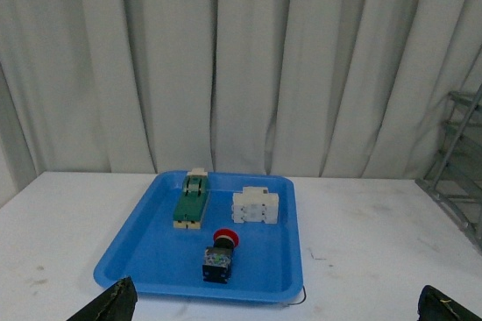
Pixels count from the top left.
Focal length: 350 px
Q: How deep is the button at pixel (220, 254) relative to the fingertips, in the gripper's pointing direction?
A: Around 295 mm forward.
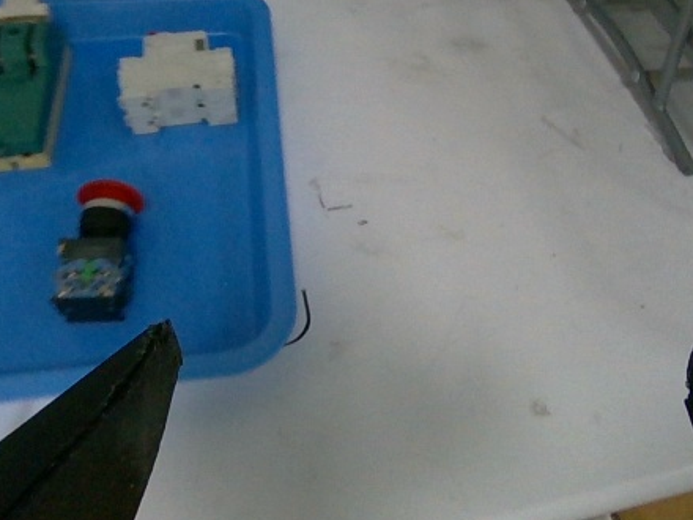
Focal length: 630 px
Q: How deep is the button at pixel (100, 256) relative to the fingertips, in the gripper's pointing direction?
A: Around 202 mm forward.
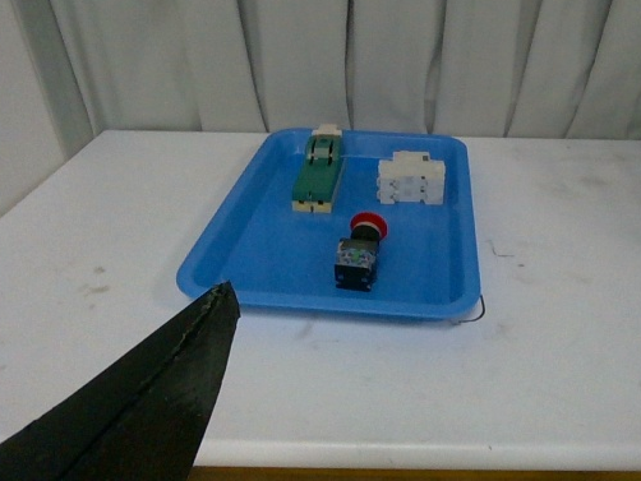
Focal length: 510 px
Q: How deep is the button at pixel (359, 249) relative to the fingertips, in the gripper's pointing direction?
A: Around 295 mm forward.
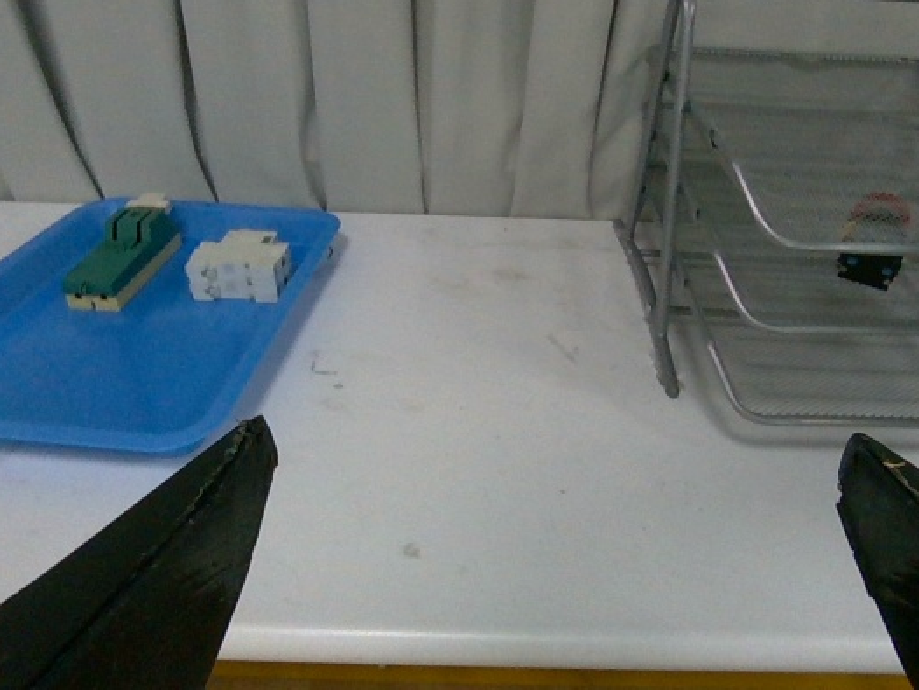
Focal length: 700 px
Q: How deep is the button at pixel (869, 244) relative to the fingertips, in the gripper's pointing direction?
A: Around 258 mm forward.
